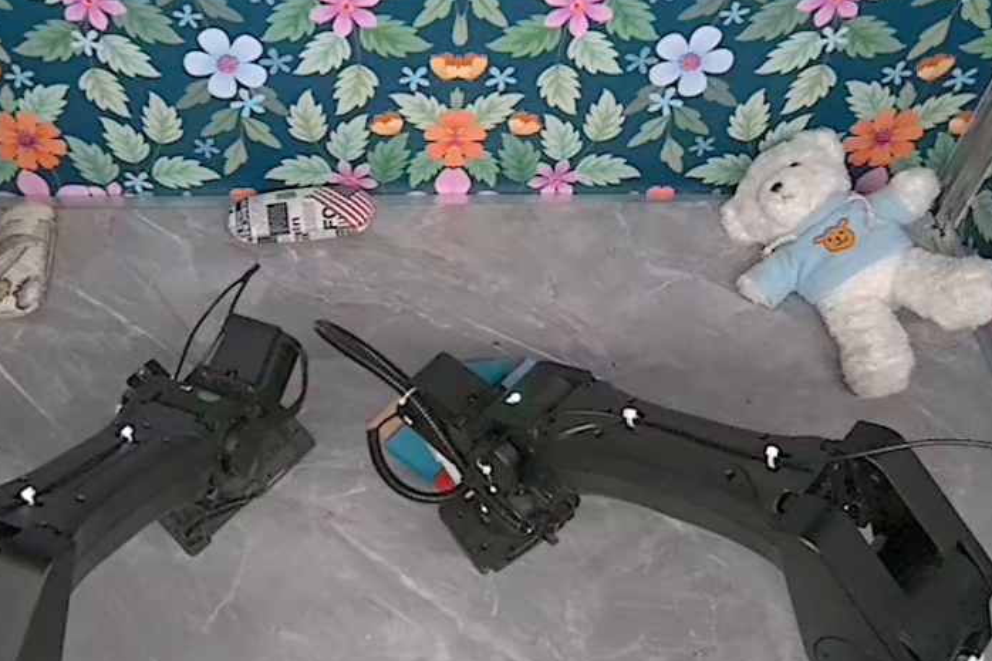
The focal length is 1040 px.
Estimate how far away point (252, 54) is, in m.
1.109
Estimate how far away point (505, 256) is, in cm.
119.5
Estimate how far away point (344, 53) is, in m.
1.113
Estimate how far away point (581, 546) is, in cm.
95.4
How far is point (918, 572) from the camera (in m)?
0.543
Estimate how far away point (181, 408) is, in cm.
67.7
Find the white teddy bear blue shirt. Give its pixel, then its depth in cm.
(834, 239), 107.7 cm
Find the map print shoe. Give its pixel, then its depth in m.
(24, 232), 1.153 m
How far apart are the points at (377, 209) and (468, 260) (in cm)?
12.4
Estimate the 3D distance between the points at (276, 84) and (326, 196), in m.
0.135
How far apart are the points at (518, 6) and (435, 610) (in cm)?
60.2
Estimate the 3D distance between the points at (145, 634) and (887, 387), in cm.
73.3
